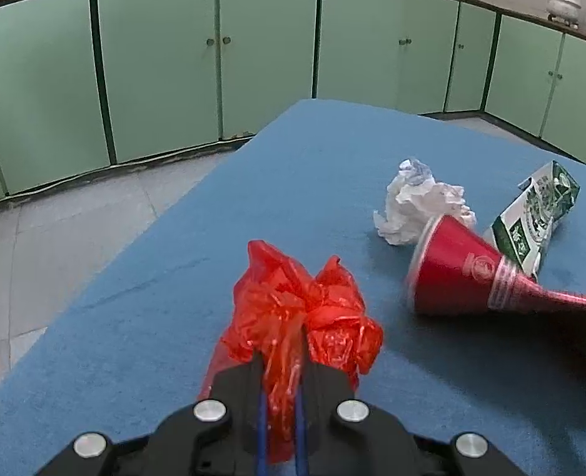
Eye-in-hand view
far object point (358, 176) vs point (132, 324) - Point (358, 176).
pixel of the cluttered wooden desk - No cluttered wooden desk visible.
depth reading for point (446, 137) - 426 mm.
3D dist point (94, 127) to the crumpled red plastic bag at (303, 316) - 1378 mm.
